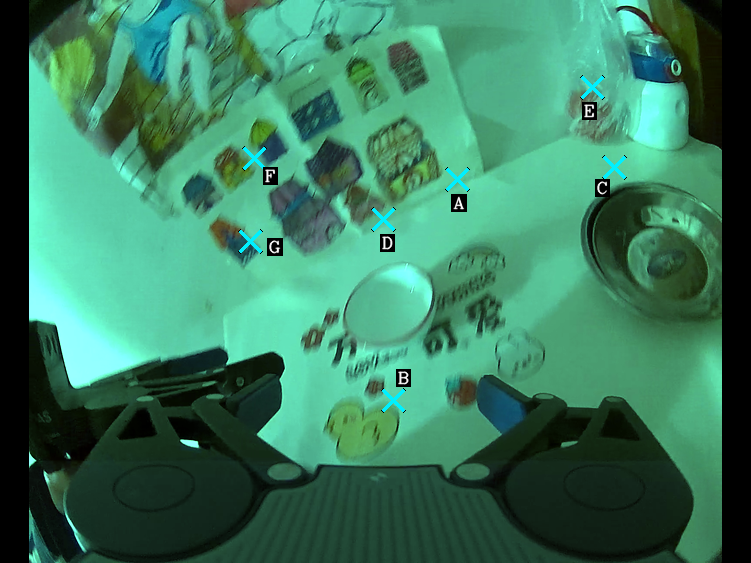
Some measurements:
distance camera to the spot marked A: 407 millimetres
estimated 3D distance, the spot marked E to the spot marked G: 508 millimetres
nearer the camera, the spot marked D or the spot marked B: the spot marked B
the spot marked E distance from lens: 269 millimetres
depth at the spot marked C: 301 millimetres
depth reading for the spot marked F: 337 millimetres
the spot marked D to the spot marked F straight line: 193 millimetres
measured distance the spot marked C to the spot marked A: 221 millimetres
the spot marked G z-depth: 416 millimetres
